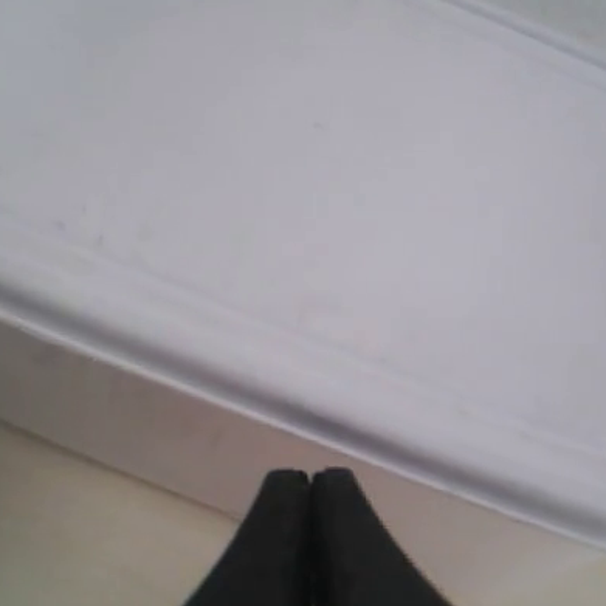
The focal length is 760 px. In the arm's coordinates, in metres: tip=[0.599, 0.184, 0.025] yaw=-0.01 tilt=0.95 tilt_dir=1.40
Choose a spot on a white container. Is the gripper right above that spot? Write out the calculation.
White container: pixel (154, 214)
Where the gripper would land: (304, 536)
Offset right in the picture ≈ -0.032 m
Offset up in the picture ≈ 0.066 m
Picture right, in the arm's axes = (cos(yaw), sin(yaw)) = (cos(-0.01), sin(-0.01)) = (1.000, -0.010)
Picture up, in the arm's axes = (-sin(yaw), cos(yaw)) = (0.010, 1.000)
Move = offset right × picture right + offset up × picture up = -0.032 × (1.000, -0.010) + 0.066 × (0.010, 1.000) = (-0.031, 0.066) m
Goal = tip + move = (0.599, 0.184) + (-0.031, 0.066) = (0.568, 0.250) m
Length of the move = √((-0.031)² + 0.066²) = 0.073 m
Lined up (within 0.02 m)? 0.073 ≥ 0.02, so no
